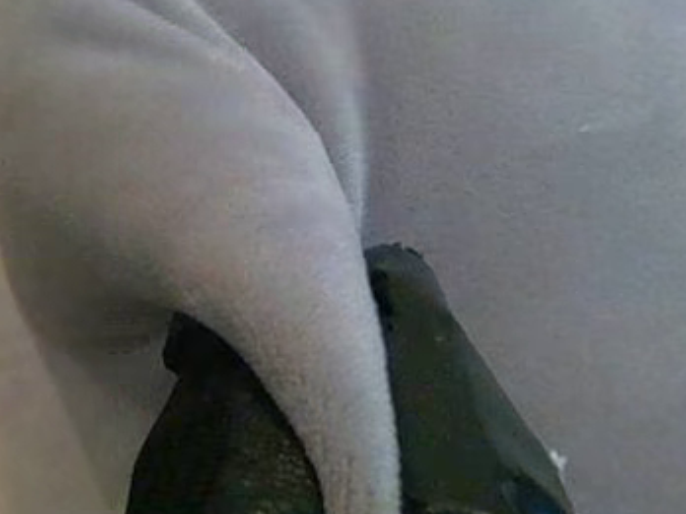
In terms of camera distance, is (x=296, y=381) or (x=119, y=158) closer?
(x=296, y=381)

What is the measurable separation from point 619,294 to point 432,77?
0.037 metres

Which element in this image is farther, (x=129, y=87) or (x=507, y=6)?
(x=507, y=6)

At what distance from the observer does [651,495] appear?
0.297ft

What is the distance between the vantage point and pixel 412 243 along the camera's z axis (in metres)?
0.102

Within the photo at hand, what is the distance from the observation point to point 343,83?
10.8cm

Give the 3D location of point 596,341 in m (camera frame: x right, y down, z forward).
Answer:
(0.029, 0.010, 0.099)

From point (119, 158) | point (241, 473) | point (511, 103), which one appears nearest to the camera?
point (241, 473)

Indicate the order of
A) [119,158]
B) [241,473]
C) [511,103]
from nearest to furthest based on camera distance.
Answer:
[241,473] → [119,158] → [511,103]

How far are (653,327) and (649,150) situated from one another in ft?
0.085

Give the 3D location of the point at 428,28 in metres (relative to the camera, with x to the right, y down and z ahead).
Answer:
(0.012, -0.032, 0.117)

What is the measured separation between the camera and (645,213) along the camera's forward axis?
0.108 m

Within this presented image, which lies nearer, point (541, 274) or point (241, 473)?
point (241, 473)

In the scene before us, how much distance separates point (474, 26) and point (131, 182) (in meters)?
0.059

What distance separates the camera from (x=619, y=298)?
0.102m

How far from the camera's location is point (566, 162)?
0.110 m

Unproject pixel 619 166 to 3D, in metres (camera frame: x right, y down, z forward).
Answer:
(0.036, -0.012, 0.111)

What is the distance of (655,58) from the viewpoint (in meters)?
0.120

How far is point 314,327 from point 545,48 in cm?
7.1

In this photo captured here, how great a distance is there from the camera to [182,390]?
0.224ft

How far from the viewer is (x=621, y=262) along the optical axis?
10.5 centimetres

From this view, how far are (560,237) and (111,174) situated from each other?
0.056 m
